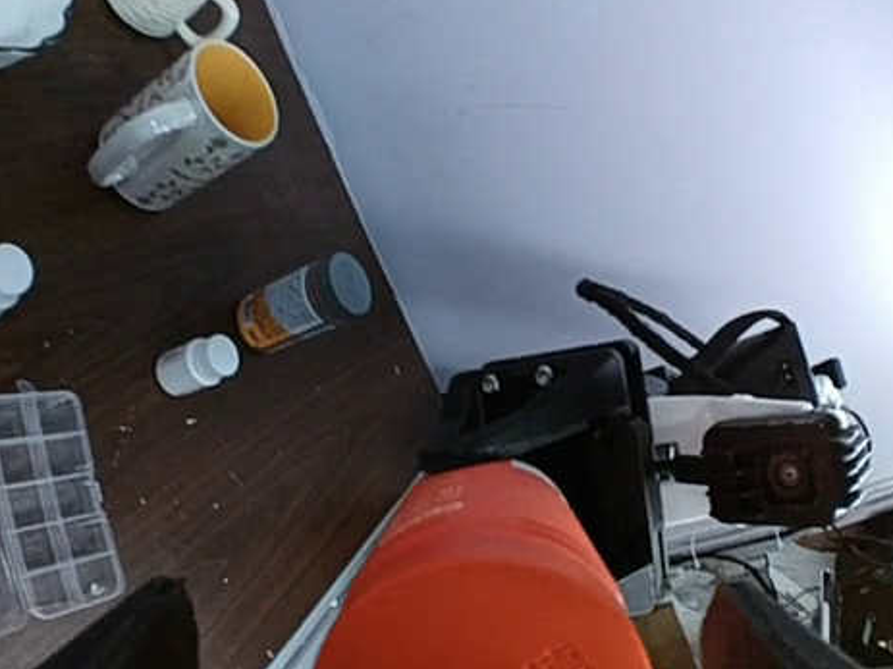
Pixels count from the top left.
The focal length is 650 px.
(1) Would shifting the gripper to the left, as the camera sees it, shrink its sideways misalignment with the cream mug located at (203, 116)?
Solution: Yes
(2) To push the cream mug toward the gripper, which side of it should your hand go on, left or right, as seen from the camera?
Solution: Left
